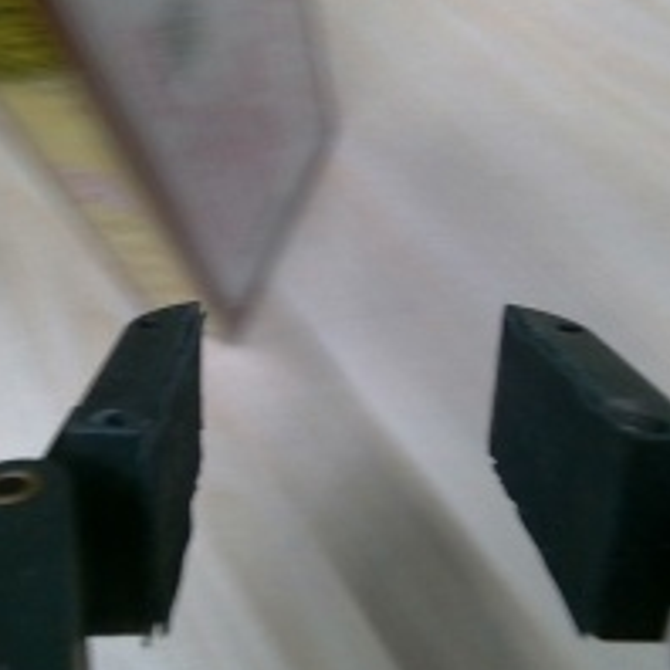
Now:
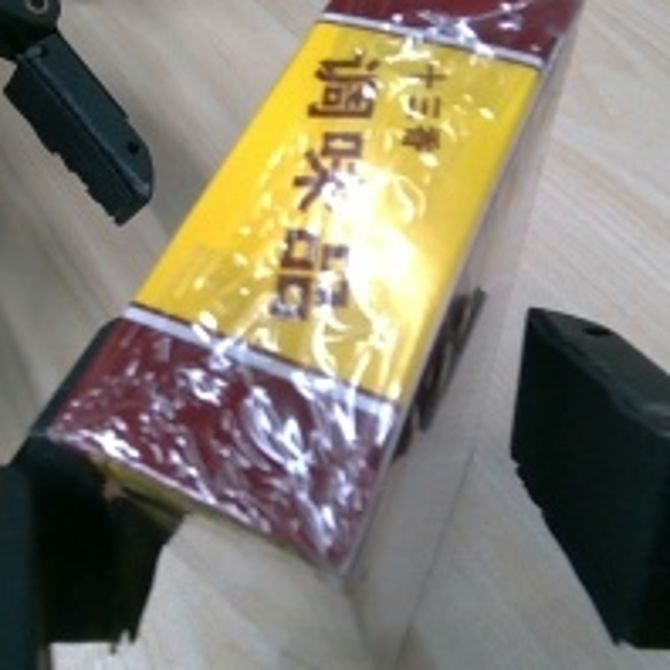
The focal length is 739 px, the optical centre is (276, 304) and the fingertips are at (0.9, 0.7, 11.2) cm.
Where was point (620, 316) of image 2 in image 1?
[489, 13]
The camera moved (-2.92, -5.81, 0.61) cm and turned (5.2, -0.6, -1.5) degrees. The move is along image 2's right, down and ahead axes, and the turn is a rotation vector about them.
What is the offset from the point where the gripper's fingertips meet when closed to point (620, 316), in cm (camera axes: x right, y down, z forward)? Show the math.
Same point in image 1: (489, 13)
Lens distortion: small
With the camera's turn undone = (489, 13) rotated by (-5.2, 0.6, 1.5) degrees = (497, 93)
Disparity in y = 93 - 316 = -223 px
Pixels from centre = 93 - 304 = -211 px
Depth = (focal length * move down - pixels from centre * move ahead) / disparity = (739 * (-5.81) - (-211) * 0.61) / (-223) = (-4293.59 - (-128.71)) / (-223) = -4164.88 / (-223) = 18.7 cm
Right of the camera = (x - centre x) * depth / focal length = (620 - 276) * 18.7 / 739 = 8.7 cm
Down from the camera = (y - centre y) * depth / focal length = (316 - 304) * 18.7 / 739 = 0.3 cm
From the fingertips = (right, down, depth) - fingertips = (8.7, 0.3, 18.7) - (0.9, 0.7, 11.2) = (7.8, -0.4, 7.5) cm
Between the fingers? no
